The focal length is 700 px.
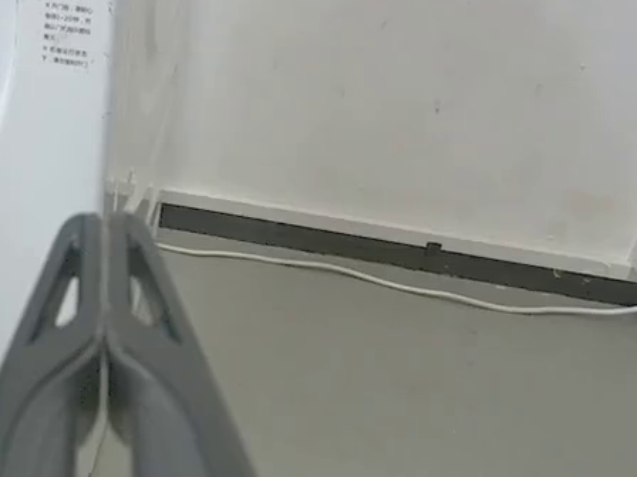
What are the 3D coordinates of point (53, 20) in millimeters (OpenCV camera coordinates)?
(-150, -129, 381)

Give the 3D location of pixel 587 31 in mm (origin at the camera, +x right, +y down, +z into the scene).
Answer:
(310, -250, 953)

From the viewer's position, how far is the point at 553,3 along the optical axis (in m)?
0.931

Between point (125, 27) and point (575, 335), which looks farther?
point (575, 335)

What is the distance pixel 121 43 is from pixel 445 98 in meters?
0.636

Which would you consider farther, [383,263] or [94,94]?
[383,263]

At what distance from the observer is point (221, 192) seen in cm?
103.7

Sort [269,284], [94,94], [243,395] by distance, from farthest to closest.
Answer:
[269,284], [243,395], [94,94]

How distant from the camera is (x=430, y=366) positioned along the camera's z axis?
95.4 centimetres

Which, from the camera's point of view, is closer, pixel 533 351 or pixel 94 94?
pixel 94 94

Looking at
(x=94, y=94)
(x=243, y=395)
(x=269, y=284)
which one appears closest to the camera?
(x=94, y=94)

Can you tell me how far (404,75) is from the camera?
96.3 cm

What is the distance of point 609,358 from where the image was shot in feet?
3.437

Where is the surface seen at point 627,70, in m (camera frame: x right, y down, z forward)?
(0.360, -0.207, 0.981)

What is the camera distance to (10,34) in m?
0.399

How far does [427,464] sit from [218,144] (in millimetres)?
478

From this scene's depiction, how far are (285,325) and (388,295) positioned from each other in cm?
17.6

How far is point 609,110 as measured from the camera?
1007mm

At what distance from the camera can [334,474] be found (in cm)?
77.2

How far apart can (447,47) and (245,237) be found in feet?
1.225

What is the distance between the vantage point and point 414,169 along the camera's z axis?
3.388ft

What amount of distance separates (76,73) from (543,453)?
688 millimetres

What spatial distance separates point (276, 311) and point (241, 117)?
27.0 cm
